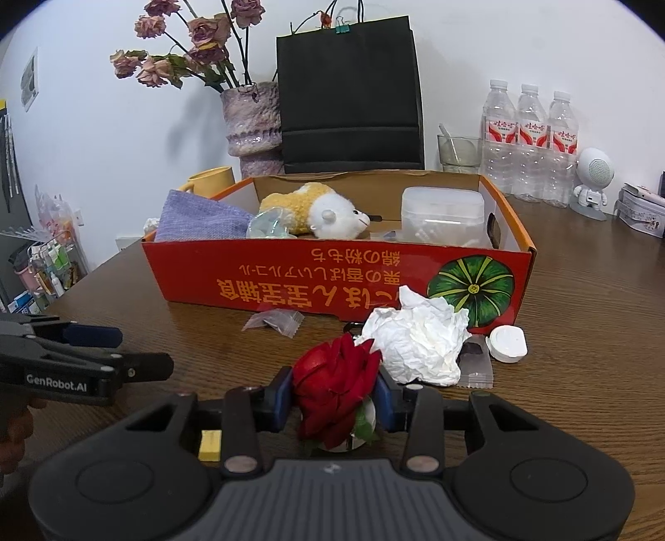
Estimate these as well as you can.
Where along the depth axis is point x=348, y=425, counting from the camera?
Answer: About 11.5 cm.
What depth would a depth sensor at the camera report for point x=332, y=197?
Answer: About 35.1 cm.
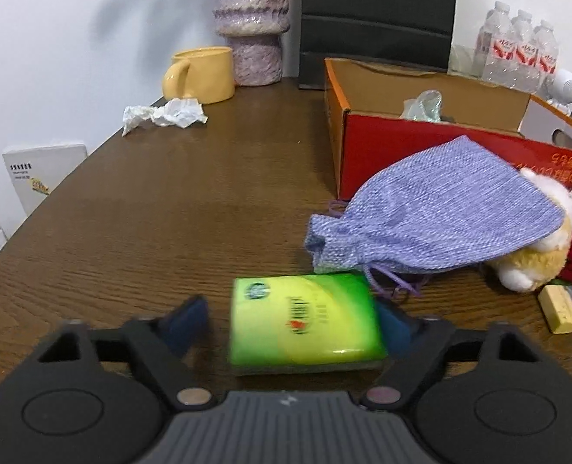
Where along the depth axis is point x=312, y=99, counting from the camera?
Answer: About 45.8 cm.
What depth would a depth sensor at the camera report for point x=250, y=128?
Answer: About 36.2 cm.
